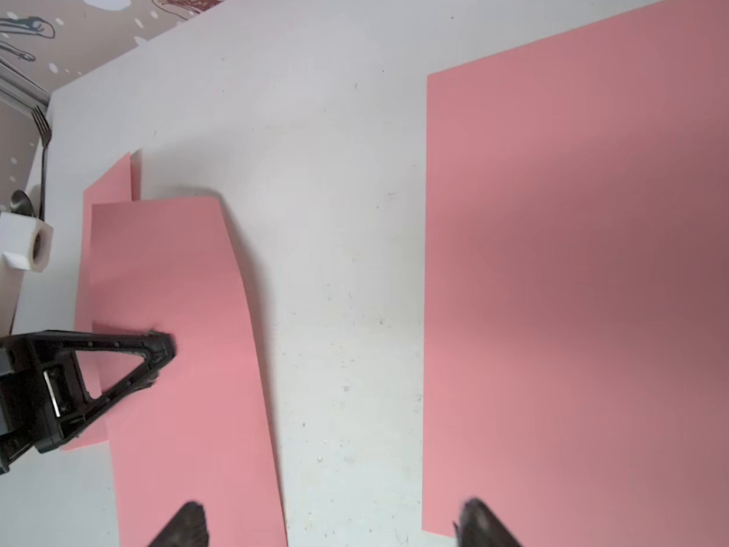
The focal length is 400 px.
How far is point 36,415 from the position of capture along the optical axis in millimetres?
212

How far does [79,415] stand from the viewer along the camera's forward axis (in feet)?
0.741

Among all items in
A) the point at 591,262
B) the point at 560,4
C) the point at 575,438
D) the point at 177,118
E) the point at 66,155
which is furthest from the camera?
the point at 66,155

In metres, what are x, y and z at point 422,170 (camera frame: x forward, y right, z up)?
(0.297, 0.040, 0.069)

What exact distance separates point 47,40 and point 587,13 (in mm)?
697

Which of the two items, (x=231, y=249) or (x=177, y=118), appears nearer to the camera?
(x=231, y=249)

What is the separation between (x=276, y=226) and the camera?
0.338 meters

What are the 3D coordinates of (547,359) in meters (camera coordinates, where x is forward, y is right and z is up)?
(0.231, 0.101, -0.046)

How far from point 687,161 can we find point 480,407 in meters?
0.167

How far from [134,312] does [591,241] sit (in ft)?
0.999

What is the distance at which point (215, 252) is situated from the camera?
317mm

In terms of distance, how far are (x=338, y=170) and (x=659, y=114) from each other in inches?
8.12

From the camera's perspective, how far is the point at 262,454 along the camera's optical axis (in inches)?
10.95

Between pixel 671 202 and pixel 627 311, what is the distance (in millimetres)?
60

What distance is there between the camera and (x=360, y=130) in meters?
0.331

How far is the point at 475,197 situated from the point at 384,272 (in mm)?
76

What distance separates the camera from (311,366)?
11.31 inches

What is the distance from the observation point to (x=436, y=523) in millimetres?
226

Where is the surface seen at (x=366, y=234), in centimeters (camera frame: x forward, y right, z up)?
(30.1, 0.0, 2.6)

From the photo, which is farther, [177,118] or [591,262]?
[177,118]

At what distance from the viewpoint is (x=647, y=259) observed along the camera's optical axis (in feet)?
0.745

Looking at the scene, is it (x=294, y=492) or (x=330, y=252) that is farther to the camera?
(x=330, y=252)

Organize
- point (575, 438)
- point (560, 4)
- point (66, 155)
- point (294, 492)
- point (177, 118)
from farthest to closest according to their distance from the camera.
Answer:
point (66, 155) → point (177, 118) → point (560, 4) → point (294, 492) → point (575, 438)
